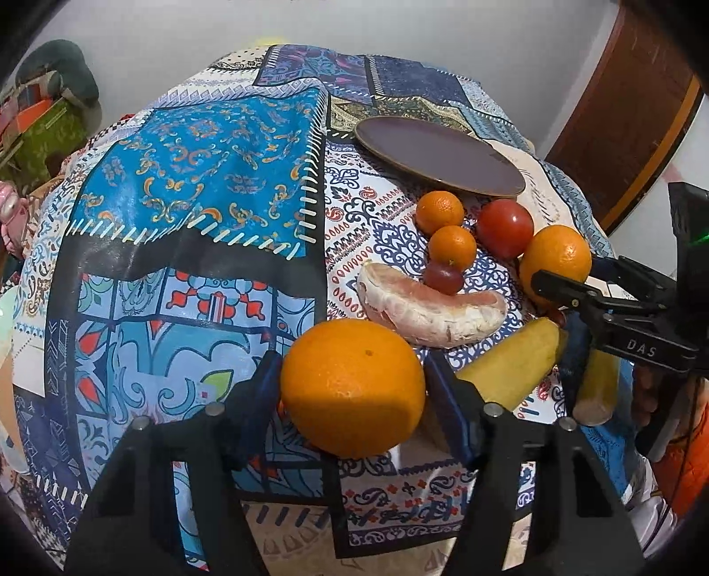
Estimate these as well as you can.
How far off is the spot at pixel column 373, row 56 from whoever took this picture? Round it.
Around 46 centimeters.

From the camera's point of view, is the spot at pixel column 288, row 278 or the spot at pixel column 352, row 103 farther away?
The spot at pixel column 352, row 103.

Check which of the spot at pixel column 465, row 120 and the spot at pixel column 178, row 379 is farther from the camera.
The spot at pixel column 465, row 120.

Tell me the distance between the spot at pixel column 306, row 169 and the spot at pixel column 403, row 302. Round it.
Around 13 centimeters.

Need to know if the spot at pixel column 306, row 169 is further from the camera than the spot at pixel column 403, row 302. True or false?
True.

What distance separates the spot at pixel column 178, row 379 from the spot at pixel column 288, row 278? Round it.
Around 9 centimeters.

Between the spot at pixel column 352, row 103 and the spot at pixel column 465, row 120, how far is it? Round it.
Around 19 centimeters.

